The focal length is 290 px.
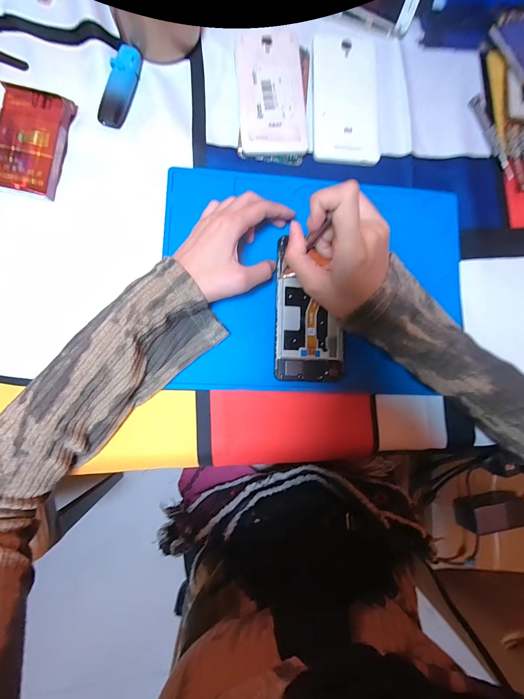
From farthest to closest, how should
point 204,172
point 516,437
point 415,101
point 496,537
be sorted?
point 496,537, point 415,101, point 204,172, point 516,437

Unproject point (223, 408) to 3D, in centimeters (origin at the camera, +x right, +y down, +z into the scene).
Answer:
(-3.8, 5.9, 29.1)

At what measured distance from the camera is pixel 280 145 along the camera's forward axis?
310mm

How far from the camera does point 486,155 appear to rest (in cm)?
34.6

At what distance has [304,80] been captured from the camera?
330 millimetres

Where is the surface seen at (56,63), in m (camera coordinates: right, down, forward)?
(-0.213, -0.296, 0.303)

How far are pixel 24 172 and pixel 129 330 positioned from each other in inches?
7.71

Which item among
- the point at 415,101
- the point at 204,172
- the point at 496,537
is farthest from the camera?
the point at 496,537

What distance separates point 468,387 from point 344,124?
306mm

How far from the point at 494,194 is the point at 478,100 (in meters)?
0.11

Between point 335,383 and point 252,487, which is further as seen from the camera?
point 252,487

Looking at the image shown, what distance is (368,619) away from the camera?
24.8cm

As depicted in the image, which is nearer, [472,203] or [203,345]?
[203,345]

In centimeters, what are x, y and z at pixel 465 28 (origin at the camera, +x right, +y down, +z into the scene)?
(25.1, -39.7, 36.0)

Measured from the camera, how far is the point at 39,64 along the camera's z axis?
11.90 inches

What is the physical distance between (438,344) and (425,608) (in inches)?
23.89

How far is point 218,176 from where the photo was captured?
30.9cm

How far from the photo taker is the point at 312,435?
0.30 m

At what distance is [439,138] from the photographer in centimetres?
33.9

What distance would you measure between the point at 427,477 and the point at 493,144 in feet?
1.95

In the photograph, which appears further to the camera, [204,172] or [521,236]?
[521,236]

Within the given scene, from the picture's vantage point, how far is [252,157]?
31.5cm

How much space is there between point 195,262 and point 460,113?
0.37 meters
